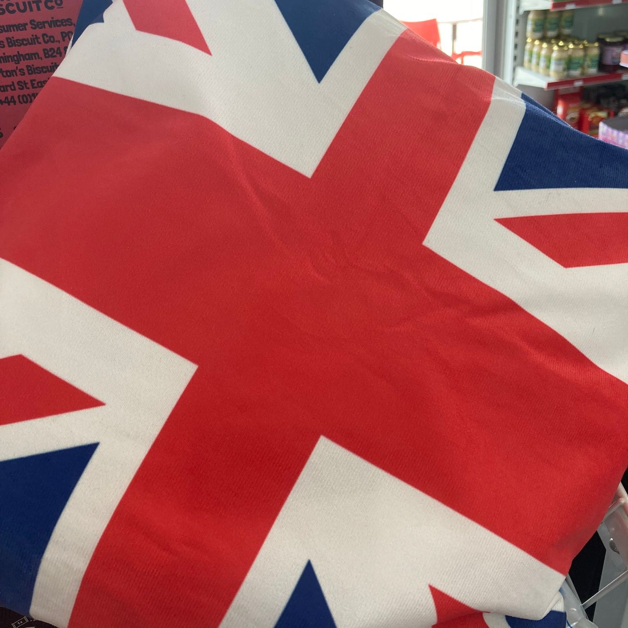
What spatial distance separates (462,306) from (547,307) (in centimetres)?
9

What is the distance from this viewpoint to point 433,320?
2.07 feet

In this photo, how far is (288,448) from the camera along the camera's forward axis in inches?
22.6

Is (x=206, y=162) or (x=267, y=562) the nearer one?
(x=267, y=562)

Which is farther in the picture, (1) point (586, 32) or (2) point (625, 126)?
(1) point (586, 32)

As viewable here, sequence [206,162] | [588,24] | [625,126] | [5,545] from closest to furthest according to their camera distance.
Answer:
[5,545] < [206,162] < [625,126] < [588,24]

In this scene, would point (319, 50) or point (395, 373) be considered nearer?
point (395, 373)

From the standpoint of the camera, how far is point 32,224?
2.13 ft

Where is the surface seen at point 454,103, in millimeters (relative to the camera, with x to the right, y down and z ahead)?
(161, -242, 717)

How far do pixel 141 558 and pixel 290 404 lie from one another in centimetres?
18

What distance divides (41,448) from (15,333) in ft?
0.39

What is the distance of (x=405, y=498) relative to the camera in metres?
0.58

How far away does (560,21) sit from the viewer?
250 centimetres

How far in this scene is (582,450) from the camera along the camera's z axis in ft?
2.03

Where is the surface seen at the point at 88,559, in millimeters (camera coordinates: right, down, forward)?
(-193, 210, 533)

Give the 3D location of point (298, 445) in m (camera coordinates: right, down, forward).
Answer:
(-0.01, 0.12, 0.58)

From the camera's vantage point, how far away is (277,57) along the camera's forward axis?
72 cm

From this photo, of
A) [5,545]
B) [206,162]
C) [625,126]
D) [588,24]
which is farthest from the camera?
[588,24]

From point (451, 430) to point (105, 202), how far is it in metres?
0.42

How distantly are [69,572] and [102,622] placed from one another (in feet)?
0.17

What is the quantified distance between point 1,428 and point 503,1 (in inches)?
102

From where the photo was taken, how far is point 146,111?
709mm

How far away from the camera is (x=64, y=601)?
1.77ft
